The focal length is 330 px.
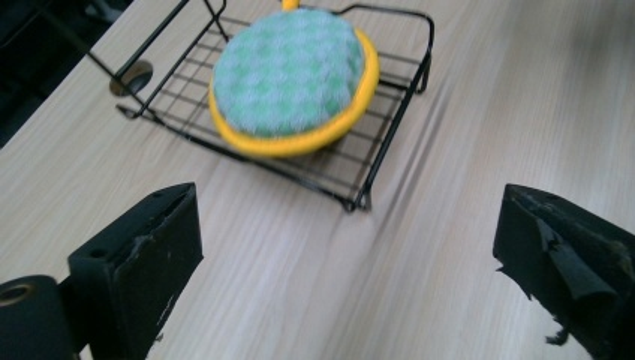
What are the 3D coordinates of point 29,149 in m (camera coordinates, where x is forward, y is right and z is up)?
(0.316, -0.283, 0.030)

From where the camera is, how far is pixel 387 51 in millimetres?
282

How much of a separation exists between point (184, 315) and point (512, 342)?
0.656ft

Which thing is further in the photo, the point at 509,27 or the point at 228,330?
the point at 509,27

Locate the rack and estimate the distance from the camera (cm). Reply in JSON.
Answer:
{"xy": [385, 141], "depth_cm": 19.3}

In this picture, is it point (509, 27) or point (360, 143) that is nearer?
point (360, 143)

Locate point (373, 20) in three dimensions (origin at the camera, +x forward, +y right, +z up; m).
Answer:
(0.302, 0.052, 0.149)

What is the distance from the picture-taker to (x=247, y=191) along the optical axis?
0.25 m

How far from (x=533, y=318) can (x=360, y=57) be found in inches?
7.06

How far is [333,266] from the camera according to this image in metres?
0.21

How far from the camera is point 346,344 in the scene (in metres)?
0.19

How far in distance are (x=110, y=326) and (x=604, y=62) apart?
1.078 ft

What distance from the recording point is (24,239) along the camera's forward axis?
27.0 centimetres

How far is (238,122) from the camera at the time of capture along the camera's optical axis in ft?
0.66

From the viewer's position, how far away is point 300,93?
7.52 inches

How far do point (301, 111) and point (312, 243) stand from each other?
9.0 centimetres

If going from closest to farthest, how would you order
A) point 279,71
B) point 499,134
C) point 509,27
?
point 279,71 → point 499,134 → point 509,27

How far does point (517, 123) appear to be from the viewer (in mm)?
230
